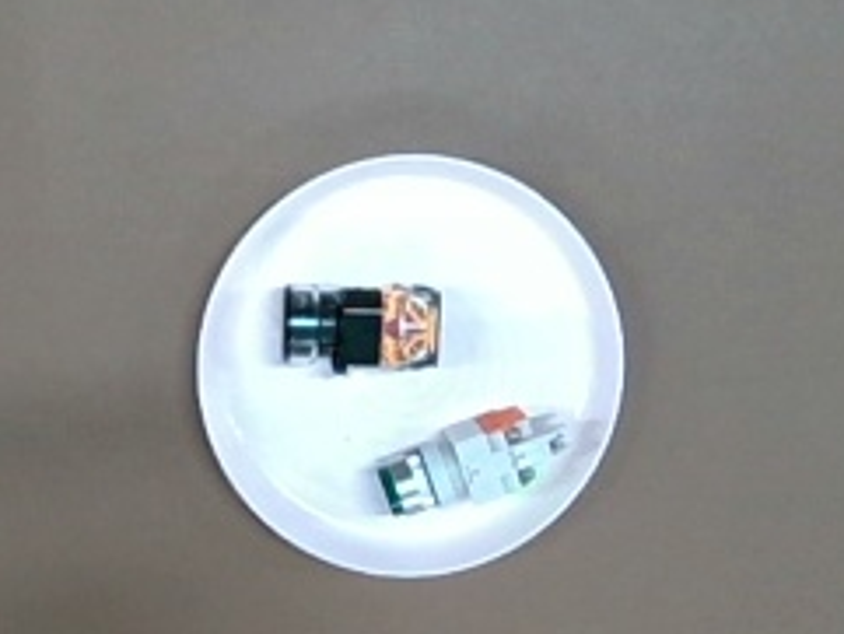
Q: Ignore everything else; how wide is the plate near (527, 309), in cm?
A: around 18.6 cm
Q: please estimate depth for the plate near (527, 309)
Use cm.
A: around 59.9 cm
